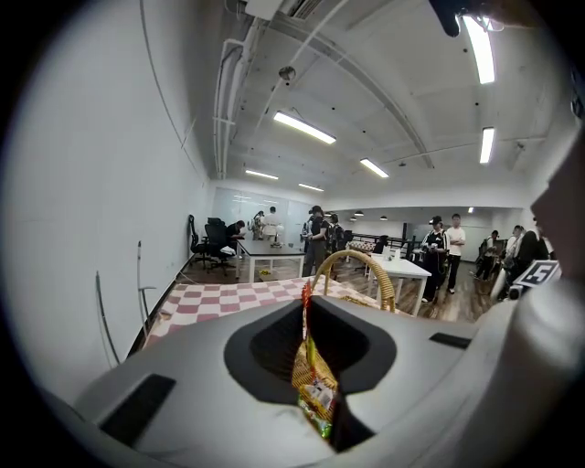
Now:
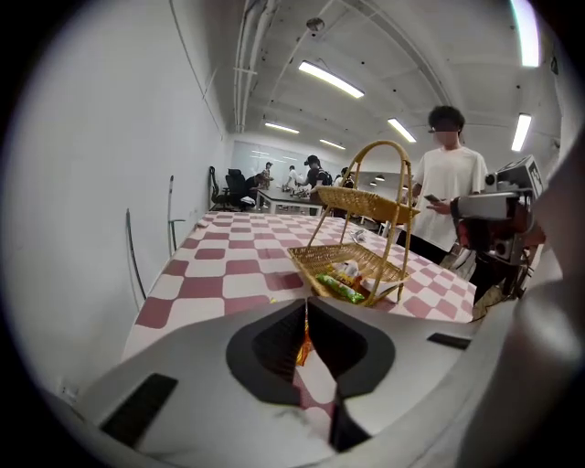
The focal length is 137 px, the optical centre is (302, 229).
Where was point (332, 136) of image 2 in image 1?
[310, 180]
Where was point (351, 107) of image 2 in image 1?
[325, 152]
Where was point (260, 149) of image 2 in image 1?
[241, 194]
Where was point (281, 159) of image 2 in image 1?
[263, 203]
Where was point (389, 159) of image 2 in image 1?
[366, 195]
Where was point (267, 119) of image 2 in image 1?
[247, 166]
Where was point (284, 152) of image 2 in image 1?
[265, 196]
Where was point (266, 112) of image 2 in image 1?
[246, 160]
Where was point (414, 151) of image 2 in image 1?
[387, 185]
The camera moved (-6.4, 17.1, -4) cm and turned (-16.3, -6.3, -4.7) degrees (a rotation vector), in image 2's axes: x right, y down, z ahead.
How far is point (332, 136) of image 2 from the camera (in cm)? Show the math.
Same point in image 1: (310, 180)
Lens distortion: too large to triangulate
Depth ≈ 526.1 cm
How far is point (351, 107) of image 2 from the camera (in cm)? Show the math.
Same point in image 1: (325, 152)
Lens distortion: too large to triangulate
Depth ≈ 315.4 cm
